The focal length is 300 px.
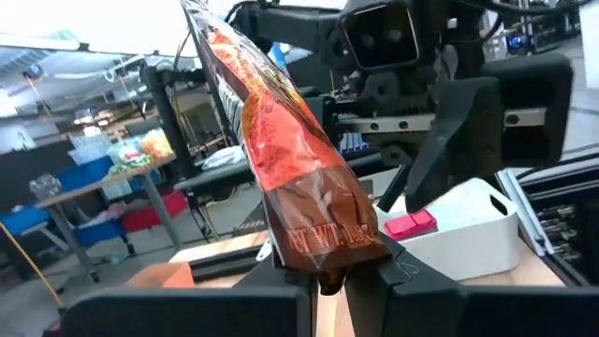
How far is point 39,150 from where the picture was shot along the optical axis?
3525 millimetres

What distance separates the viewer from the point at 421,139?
210mm

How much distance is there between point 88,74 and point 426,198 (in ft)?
18.426

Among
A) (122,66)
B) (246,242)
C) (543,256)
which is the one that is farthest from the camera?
(122,66)

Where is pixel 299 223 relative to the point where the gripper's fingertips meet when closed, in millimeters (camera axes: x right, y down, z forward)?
(-11, -7, -38)

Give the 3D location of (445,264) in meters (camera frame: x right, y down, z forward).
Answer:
(0.189, 0.122, 0.397)

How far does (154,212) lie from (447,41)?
3504 millimetres

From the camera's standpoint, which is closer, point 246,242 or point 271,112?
point 271,112

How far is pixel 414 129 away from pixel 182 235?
147.89 inches

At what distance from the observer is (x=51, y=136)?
4.245 meters

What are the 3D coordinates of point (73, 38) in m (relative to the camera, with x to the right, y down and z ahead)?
(-2.501, -1.450, 3.279)

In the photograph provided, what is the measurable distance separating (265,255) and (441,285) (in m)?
0.587

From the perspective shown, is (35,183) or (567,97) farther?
(35,183)

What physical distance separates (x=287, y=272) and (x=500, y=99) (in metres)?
0.155

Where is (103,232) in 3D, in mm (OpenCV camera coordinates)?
(-2224, 683, 3361)

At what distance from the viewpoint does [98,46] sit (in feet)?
11.775

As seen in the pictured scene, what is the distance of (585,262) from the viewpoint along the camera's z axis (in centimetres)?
49.6

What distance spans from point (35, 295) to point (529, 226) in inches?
194.91

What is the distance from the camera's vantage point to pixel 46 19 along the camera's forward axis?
2.944 metres

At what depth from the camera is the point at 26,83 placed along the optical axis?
13.644ft

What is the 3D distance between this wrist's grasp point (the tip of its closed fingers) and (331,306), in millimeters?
383

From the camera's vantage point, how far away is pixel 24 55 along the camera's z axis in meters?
4.027

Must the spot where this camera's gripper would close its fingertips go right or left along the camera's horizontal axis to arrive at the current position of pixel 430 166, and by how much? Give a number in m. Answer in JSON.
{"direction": "right", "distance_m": 0.052}

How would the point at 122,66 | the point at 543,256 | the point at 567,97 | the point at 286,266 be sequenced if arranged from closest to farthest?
the point at 286,266 → the point at 567,97 → the point at 543,256 → the point at 122,66

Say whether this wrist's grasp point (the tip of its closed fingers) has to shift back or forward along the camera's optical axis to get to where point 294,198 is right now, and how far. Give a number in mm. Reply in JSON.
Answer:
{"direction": "back", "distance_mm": 37}

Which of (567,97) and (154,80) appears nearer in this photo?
(567,97)

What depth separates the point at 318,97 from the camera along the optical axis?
0.216 meters
